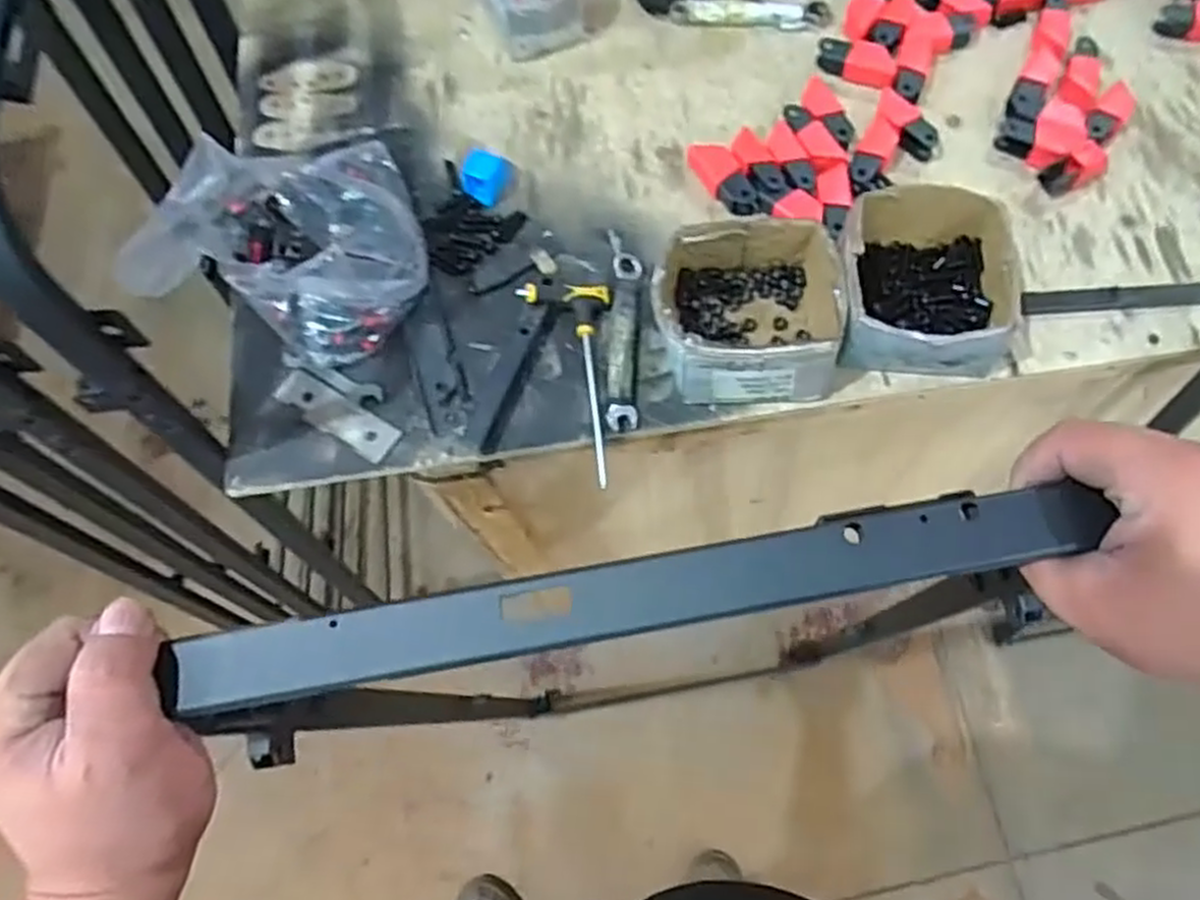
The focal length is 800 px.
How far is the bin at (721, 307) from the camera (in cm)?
71.3
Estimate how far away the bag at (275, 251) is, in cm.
69.7
